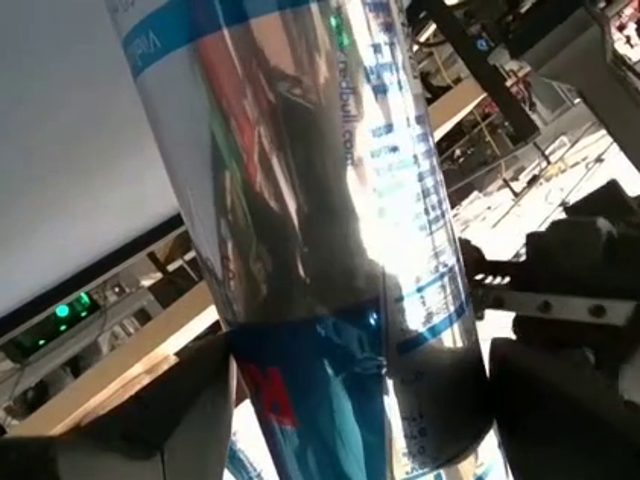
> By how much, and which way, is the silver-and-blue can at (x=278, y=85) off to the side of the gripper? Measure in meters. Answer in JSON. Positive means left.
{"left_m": 0.017}
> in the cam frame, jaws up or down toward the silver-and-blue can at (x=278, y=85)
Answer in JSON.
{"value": "up"}
